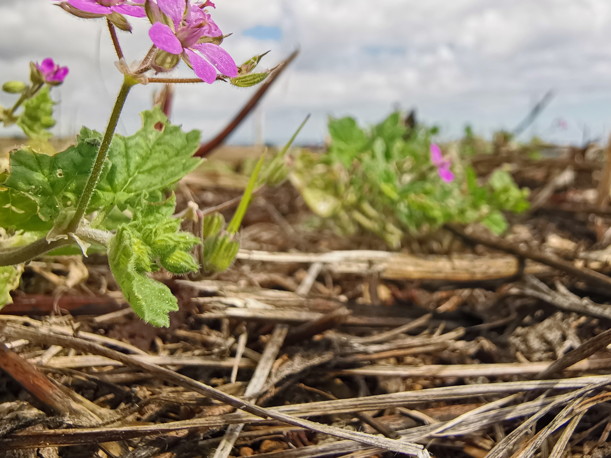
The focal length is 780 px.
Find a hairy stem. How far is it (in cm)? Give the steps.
Position in the image: (102, 153)
Endpoints: (70, 233), (130, 77)
Span in pixels = sqrt((130 - 70)^2 + (233 - 77)^2) = 167 px
True span: about 2.5 cm
Depth = focal length * true span / span in pixels = 780 * 2.5 / 167 = 11.7 cm
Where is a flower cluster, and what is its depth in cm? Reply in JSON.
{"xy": [158, 7], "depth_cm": 12.0}
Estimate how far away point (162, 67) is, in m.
0.12
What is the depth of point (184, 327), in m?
0.20
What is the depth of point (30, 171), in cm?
13.0
